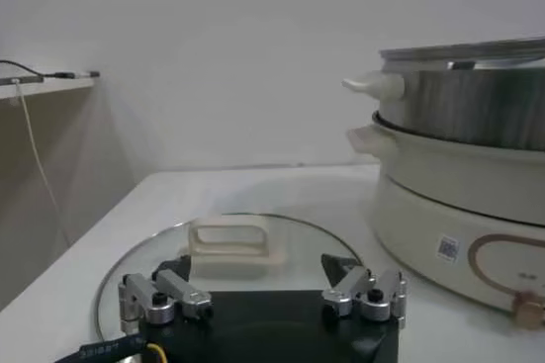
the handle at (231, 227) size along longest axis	8.4 centimeters
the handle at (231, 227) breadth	4.1 centimeters
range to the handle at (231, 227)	33.6 centimeters
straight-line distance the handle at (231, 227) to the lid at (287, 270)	8.3 centimeters
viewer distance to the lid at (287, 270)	36.1 centimeters
